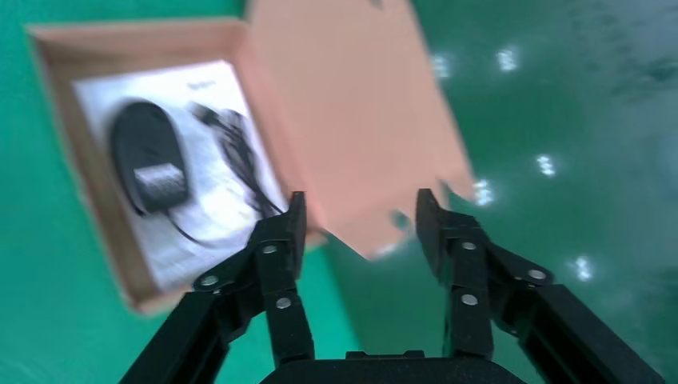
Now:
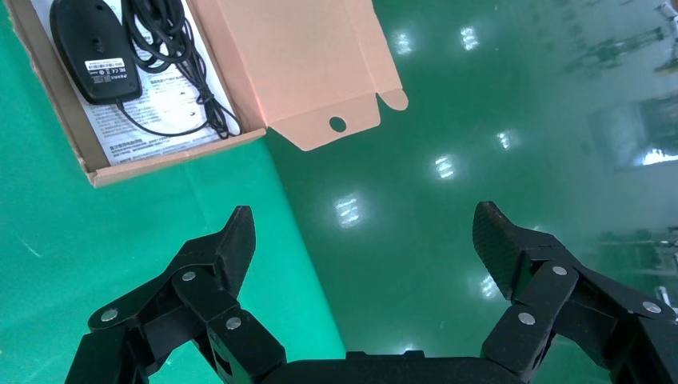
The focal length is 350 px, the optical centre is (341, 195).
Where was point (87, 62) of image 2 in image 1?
[136, 170]
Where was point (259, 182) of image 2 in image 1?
[312, 285]
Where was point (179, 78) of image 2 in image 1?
[229, 175]
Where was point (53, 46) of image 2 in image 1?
[105, 156]
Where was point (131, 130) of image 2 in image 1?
[179, 242]
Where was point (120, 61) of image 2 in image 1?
[169, 166]
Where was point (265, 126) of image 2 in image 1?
[321, 229]
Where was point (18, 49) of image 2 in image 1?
[72, 163]
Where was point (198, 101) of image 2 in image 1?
[249, 200]
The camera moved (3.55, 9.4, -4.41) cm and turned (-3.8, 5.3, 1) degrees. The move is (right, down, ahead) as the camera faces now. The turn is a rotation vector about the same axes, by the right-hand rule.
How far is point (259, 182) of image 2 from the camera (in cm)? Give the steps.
Match in image 1: (312, 285)
Lens distortion: small
With the camera's turn undone = (312, 285) rotated by (3.8, -5.3, -1) degrees = (281, 262)
Disparity in y = 262 − 182 = 80 px
Pixels from centre = 262 − 195 = 67 px
Depth = (focal length × move down − pixels from centre × move ahead) / disparity = (350 × 9.4 − 67 × (-4.41)) / 80 = (3290 − (-295.47)) / 80 = 3585.47 / 80 = 44.8 cm
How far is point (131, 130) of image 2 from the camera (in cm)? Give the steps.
Match in image 1: (179, 242)
Lens distortion: small
With the camera's turn undone = (179, 242) rotated by (3.8, -5.3, -1) degrees = (140, 223)
Disparity in y = 223 − 130 = 93 px
Pixels from centre = 223 − 195 = 28 px
Depth = (focal length × move down − pixels from centre × move ahead) / disparity = (350 × 9.4 − 28 × (-4.41)) / 93 = (3290 − (-123.48)) / 93 = 3413.48 / 93 = 36.7 cm
